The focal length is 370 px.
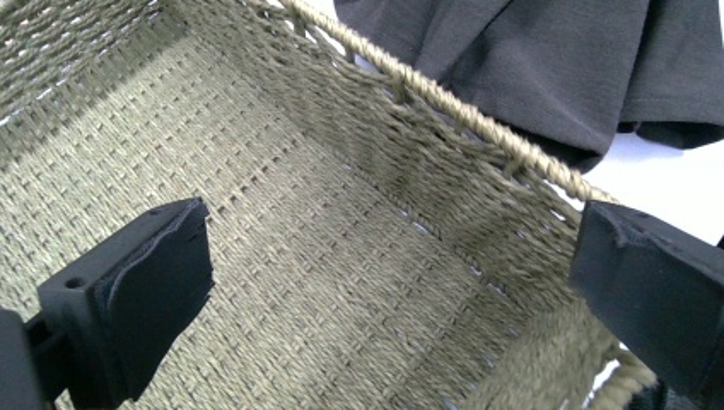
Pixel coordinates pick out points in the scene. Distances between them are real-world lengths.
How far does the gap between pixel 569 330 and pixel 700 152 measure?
0.600 ft

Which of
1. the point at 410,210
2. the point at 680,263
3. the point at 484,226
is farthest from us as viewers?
the point at 410,210

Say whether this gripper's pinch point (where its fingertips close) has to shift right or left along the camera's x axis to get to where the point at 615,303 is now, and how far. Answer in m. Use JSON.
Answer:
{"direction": "right", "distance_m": 0.044}

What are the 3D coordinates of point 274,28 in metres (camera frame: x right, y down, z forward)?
(-0.041, -0.082, 0.171)

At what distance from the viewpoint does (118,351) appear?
0.062 meters

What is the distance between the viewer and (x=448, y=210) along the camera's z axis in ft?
0.613

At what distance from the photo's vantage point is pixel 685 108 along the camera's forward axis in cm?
19.2

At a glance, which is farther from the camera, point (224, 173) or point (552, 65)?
point (224, 173)

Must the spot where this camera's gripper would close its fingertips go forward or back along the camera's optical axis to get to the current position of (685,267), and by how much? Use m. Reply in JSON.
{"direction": "back", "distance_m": 0.050}

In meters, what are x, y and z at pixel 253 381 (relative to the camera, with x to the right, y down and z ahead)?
(-0.059, 0.095, 0.200)

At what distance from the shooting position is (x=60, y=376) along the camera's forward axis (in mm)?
58

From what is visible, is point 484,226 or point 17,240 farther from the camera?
point 17,240

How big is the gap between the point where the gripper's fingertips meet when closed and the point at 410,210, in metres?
0.115

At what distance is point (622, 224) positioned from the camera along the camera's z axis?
0.252 feet

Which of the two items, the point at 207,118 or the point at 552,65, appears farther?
the point at 207,118

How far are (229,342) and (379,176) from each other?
128 mm

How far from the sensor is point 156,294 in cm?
7.1

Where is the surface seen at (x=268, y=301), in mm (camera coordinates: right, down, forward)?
(-54, 56, 215)

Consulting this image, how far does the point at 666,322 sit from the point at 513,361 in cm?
12.2

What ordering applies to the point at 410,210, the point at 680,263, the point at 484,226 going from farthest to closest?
the point at 410,210 → the point at 484,226 → the point at 680,263

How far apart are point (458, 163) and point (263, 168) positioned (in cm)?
14.7

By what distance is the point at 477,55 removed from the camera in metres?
0.193

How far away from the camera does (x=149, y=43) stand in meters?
0.298

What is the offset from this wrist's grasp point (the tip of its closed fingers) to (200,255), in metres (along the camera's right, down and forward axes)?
(-0.048, 0.004, -0.026)

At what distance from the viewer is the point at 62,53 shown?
278 millimetres

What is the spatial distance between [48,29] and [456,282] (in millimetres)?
331

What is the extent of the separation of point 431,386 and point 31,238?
0.270 metres
